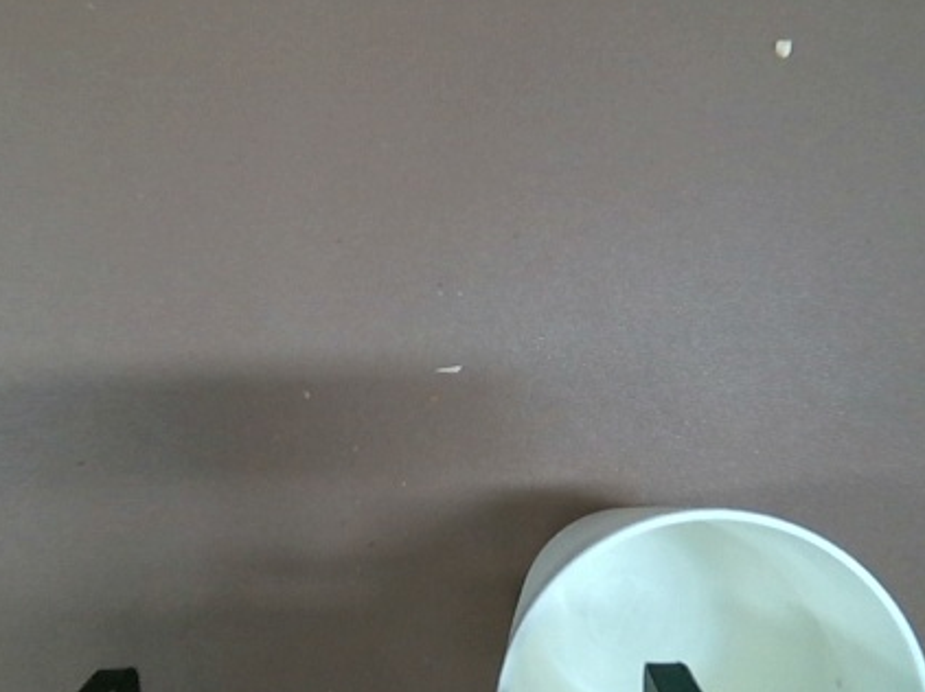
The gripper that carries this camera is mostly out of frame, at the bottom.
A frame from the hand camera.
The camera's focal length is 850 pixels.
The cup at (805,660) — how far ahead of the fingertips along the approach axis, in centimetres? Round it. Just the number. 3
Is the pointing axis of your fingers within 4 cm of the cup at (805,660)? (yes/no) no
